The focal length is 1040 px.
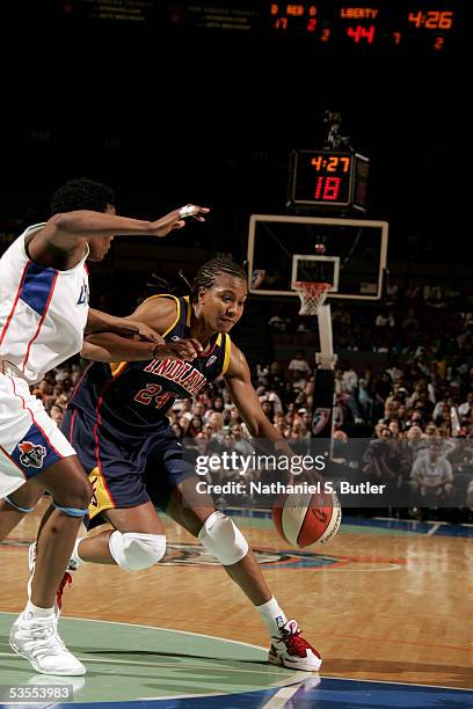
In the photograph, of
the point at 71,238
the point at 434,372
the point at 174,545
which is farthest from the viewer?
the point at 434,372

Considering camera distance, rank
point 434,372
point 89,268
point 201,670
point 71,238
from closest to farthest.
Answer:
point 71,238 → point 201,670 → point 434,372 → point 89,268

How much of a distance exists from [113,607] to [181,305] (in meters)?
2.22

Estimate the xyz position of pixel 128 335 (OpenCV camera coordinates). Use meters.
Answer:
(-0.48, -0.08, 4.64)

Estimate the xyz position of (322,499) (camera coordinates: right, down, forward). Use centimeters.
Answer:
(42, 71, 512)

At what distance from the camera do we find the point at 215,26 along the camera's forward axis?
18.4m

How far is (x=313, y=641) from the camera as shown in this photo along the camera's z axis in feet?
18.6

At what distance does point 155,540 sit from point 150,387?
0.75 metres

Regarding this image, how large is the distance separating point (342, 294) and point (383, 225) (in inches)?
45.9

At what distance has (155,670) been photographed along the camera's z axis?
464cm

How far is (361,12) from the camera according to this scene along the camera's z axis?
1641cm

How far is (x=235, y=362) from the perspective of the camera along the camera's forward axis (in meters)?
5.31

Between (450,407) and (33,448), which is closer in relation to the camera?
(33,448)

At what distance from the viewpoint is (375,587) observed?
322 inches

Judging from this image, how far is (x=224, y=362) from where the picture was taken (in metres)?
5.28

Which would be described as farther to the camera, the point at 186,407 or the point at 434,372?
the point at 434,372

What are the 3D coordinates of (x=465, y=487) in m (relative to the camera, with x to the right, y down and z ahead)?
(3.16, 1.83, 14.41)

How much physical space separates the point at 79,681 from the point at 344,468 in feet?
34.9

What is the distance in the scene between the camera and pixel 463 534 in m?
13.5

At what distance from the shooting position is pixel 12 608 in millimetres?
6184

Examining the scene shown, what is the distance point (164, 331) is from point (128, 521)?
0.93m

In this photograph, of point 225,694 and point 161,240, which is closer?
point 225,694

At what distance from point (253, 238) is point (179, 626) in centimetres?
930
